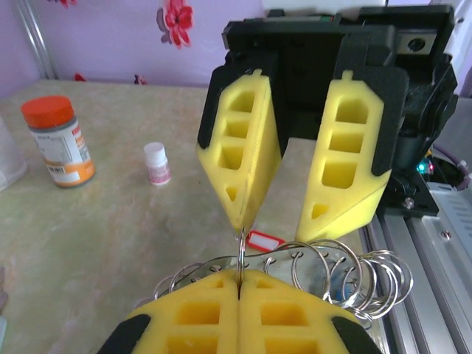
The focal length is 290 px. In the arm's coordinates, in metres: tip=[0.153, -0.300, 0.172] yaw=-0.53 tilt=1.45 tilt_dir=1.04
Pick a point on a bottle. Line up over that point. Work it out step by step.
Bottle: at (57, 140)
Spot straight below the gripper: below the picture
Error right in the picture ≈ -0.218 m
Error up in the picture ≈ 0.236 m
Picture right, in the arm's axes = (cos(yaw), sin(yaw)) = (cos(-0.53), sin(-0.53)) = (0.863, -0.506)
Picture up, in the arm's axes = (-sin(yaw), cos(yaw)) = (0.506, 0.863)
Move = error right * picture right + error up * picture up = -0.218 * (0.863, -0.506) + 0.236 * (0.506, 0.863) = (-0.069, 0.314) m
Goal = tip + move = (0.153, -0.300) + (-0.069, 0.314) = (0.084, 0.014) m
Distance to move = sqrt((-0.069)^2 + 0.314^2) = 0.321 m
Lined up already (within 0.02 m)? 0.321 >= 0.02, so no
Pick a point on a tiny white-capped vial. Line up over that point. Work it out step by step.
Tiny white-capped vial: at (156, 162)
Spot straight below the gripper: below the picture
Error right in the picture ≈ -0.109 m
Error up in the picture ≈ 0.246 m
Picture right, in the arm's axes = (cos(yaw), sin(yaw)) = (cos(-0.53), sin(-0.53)) = (0.863, -0.506)
Picture up, in the arm's axes = (-sin(yaw), cos(yaw)) = (0.506, 0.863)
Move = error right * picture right + error up * picture up = -0.109 * (0.863, -0.506) + 0.246 * (0.506, 0.863) = (0.030, 0.267) m
Goal = tip + move = (0.153, -0.300) + (0.030, 0.267) = (0.183, -0.033) m
Distance to move = sqrt(0.030^2 + 0.267^2) = 0.269 m
Lined up already (within 0.02 m)? 0.269 >= 0.02, so no
